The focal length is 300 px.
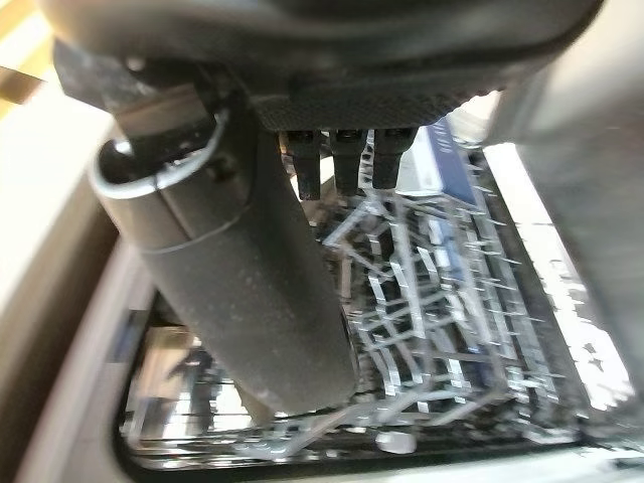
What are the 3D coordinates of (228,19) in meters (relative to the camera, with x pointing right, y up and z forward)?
(-0.013, 0.033, 0.043)

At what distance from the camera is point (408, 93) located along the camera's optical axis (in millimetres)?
58

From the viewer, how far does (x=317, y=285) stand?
0.268 ft

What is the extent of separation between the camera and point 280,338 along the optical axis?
0.268 ft

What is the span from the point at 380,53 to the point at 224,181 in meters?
0.033

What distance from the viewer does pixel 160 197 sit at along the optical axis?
5.3 cm

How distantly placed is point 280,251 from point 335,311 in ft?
0.111

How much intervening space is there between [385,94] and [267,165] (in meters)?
0.027

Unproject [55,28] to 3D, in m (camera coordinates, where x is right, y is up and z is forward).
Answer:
(-0.038, 0.032, 0.042)

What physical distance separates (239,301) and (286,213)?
23 millimetres

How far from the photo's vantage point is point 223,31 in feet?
0.149

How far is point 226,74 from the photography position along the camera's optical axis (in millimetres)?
53

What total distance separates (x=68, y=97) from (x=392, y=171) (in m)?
0.113

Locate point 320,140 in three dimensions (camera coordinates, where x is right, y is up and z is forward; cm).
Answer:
(0.0, 4.3, 11.6)

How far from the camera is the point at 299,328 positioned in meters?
0.082

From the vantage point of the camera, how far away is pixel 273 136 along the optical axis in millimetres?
65

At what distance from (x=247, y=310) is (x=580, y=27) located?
0.081m

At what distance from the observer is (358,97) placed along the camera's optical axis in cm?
5.8
